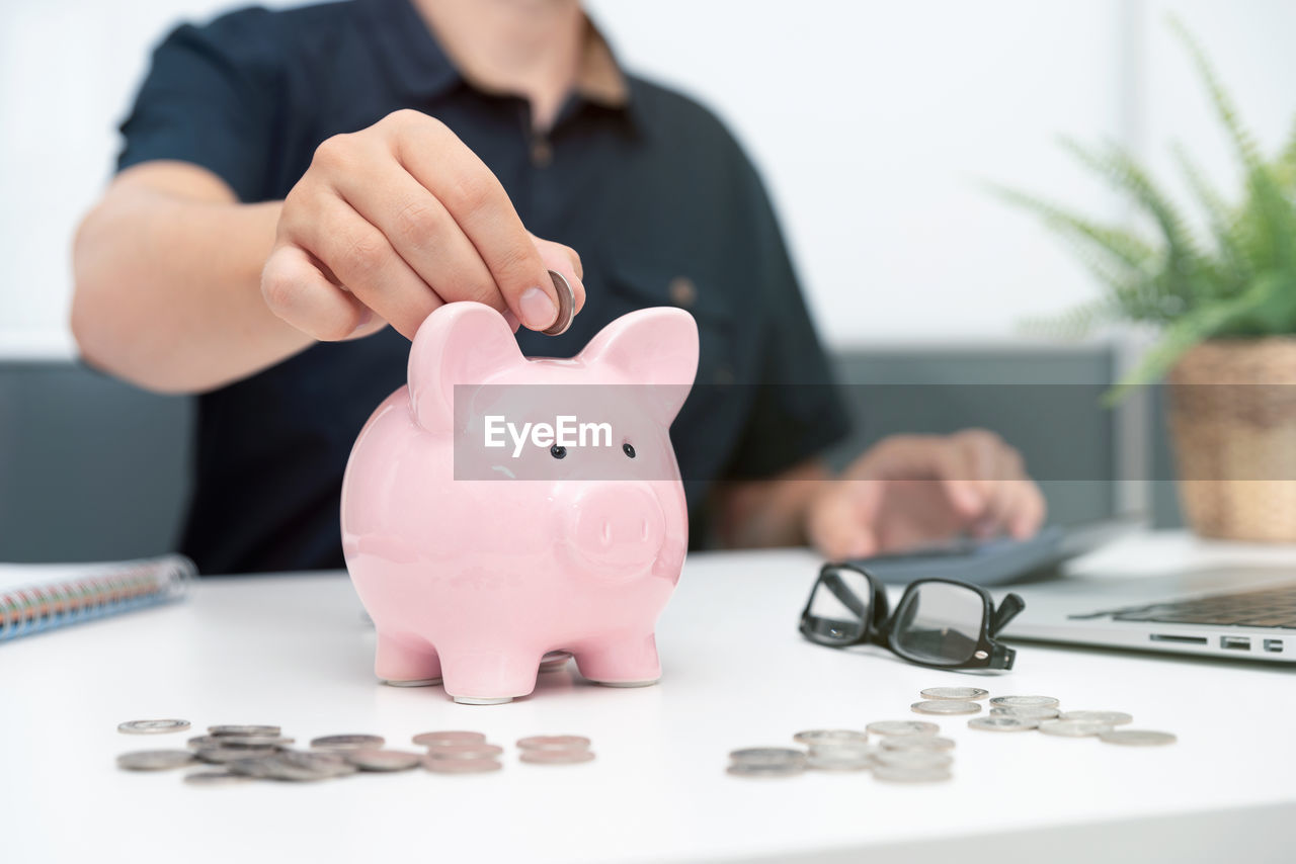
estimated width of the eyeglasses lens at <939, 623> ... 46 mm
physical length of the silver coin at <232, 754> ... 31 mm
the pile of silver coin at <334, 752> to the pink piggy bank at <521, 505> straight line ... 129 mm
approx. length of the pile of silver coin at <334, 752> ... 178 mm
